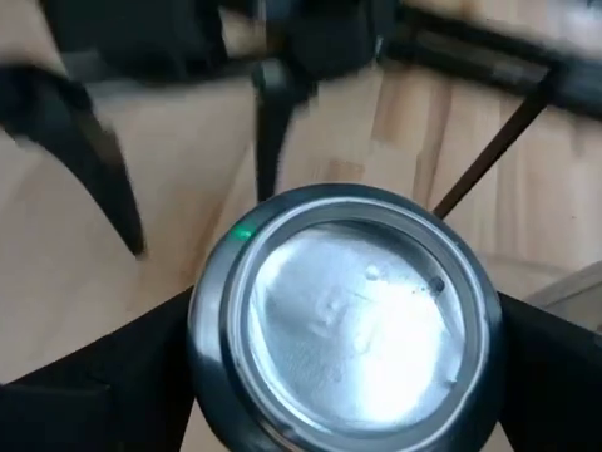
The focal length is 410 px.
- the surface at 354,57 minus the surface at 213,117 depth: -152 mm
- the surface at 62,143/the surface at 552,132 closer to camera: the surface at 62,143
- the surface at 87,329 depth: 242 mm
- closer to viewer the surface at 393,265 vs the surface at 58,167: the surface at 393,265
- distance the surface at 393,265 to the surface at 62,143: 159 mm
